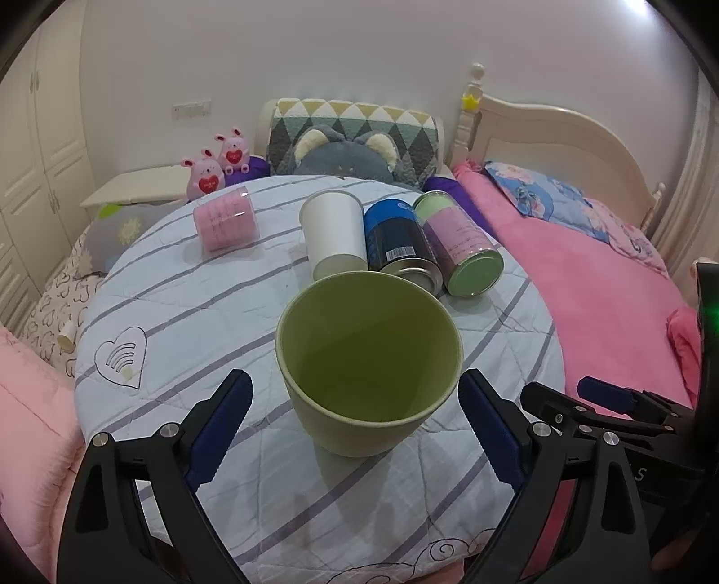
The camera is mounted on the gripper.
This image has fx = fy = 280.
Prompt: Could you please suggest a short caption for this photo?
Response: Gripper and containers in a bedroom

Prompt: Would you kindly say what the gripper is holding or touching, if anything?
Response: The gripper doesn't appear to be holding anything, as its jaws are open on either side of a green cup.

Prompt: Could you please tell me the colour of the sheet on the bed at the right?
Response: The sheet on the bed at the right is pink.

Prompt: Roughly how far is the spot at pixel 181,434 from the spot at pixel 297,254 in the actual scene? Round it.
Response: roughly 0.26 m

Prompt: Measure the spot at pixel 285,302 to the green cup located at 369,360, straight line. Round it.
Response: roughly 0.11 m

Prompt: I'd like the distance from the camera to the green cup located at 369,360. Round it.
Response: roughly 0.17 m

